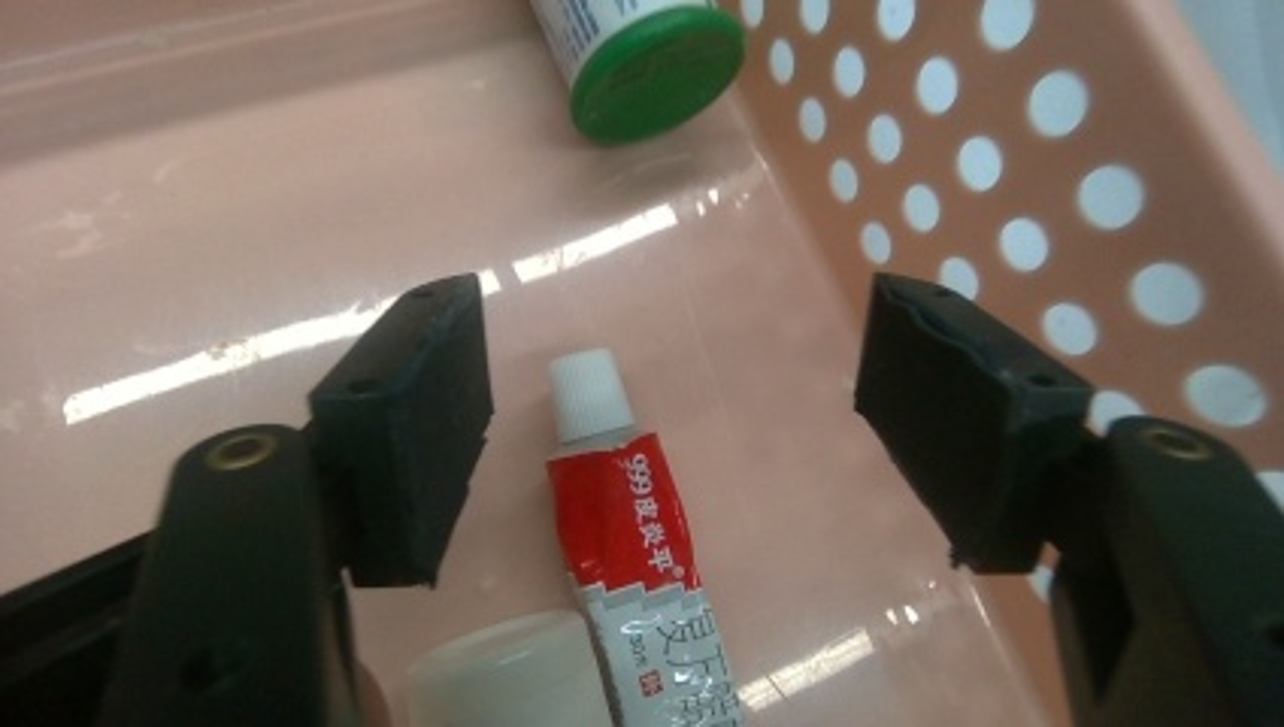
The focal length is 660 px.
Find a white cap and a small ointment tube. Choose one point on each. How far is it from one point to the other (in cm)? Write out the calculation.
White cap: pixel (495, 683), depth ≈ 9.7 cm
Small ointment tube: pixel (637, 570), depth ≈ 11.5 cm
Difference across the image ≈ 2.4 cm
Depth difference = 11.5 - 9.7 = 1.8 cm
Straight-line distance = √(difference across the image² + depth difference²) = √(2.4² + 1.8²) = 3.0 cm
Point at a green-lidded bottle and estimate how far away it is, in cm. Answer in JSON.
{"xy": [643, 53], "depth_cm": 12.1}
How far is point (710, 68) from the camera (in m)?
0.13
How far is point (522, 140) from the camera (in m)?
0.15
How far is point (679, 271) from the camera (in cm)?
14.8
